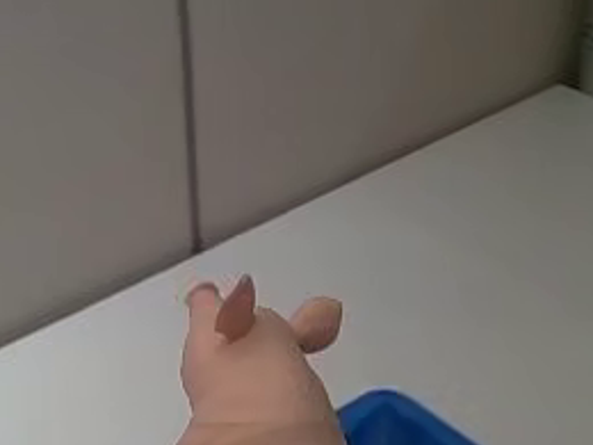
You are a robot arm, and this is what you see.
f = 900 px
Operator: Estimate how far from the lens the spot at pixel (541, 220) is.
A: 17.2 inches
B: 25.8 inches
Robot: B
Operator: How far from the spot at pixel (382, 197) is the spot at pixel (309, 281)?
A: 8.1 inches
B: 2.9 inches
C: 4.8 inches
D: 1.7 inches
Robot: C
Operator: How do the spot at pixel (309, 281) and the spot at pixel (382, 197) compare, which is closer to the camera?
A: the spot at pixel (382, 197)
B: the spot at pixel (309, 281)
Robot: B
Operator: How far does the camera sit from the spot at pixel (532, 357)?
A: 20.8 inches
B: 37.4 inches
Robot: A
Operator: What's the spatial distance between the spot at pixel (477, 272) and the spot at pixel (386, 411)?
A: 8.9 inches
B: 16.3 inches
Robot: A
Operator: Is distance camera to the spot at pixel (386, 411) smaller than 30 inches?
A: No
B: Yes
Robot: B
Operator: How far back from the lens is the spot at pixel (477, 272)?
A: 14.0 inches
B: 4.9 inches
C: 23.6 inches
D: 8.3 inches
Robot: C
